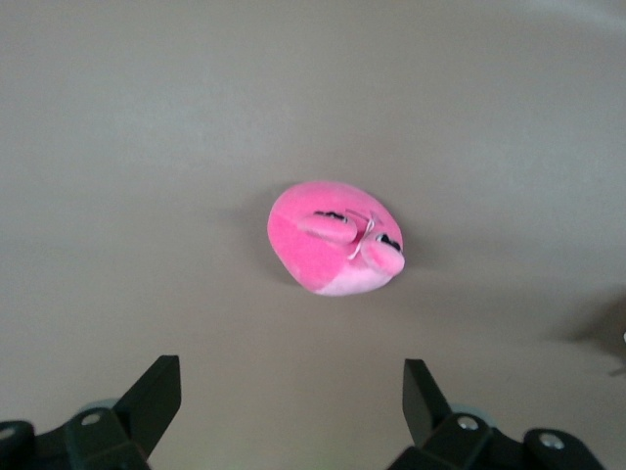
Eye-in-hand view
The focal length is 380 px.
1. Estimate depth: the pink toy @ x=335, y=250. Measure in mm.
436 millimetres.
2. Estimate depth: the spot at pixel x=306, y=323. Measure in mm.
597 millimetres.
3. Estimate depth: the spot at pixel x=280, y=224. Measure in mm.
490 millimetres.
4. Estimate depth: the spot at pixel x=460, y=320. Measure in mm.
589 millimetres.
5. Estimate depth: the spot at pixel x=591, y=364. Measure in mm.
593 millimetres.
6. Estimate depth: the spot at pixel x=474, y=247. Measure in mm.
570 millimetres.
